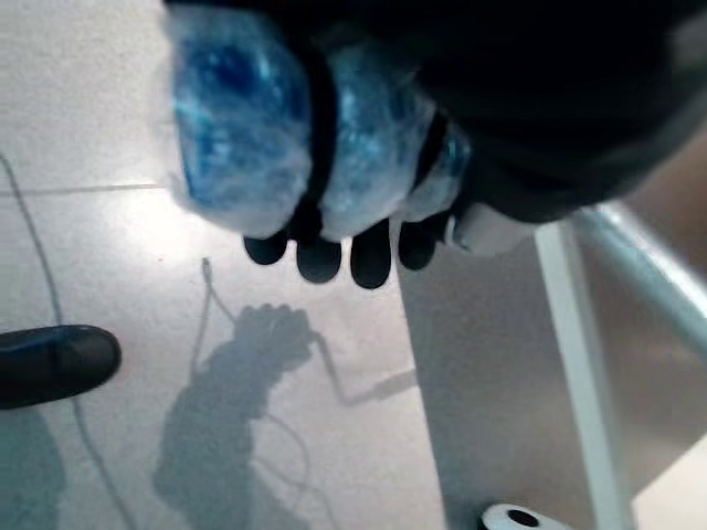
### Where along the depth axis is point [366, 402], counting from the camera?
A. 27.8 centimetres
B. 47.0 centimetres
B. 47.0 centimetres

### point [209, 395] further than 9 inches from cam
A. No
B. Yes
B. Yes

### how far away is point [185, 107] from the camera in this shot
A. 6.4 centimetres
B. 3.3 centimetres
A. 6.4 centimetres

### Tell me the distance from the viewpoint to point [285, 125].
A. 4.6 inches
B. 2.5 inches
B. 2.5 inches

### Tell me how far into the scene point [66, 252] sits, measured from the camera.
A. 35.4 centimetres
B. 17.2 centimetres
A. 35.4 centimetres

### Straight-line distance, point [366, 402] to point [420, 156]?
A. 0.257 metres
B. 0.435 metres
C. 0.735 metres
B. 0.435 metres

